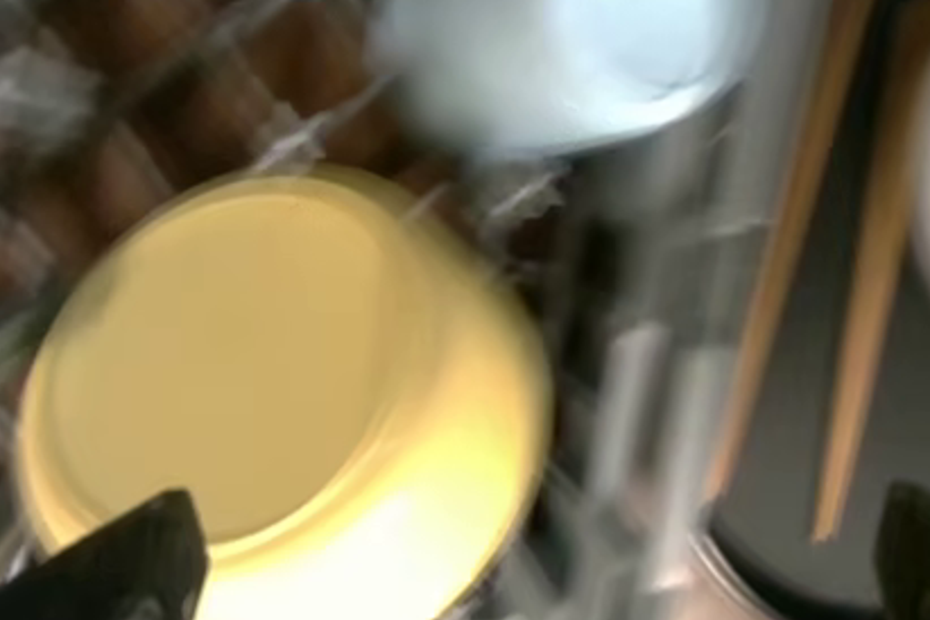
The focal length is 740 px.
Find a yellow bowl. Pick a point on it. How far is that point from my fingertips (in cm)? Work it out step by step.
Where the fingertips would meet: at (536, 526), depth ≈ 9.5 cm
Yellow bowl: at (288, 367), depth ≈ 15.0 cm
Ahead = object depth - fingertip depth = 15.0 - 9.5 = 5.5 cm
Right of the fingertips ≈ -5.1 cm
Down from the fingertips ≈ -1.3 cm
Total distance = √(ahead² + right² + down²) = √(5.5² + (-5.1)² + (-1.3)²) = 7.6 cm
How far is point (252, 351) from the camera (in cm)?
15.2
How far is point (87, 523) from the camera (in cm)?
14.3
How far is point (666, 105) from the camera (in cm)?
16.3
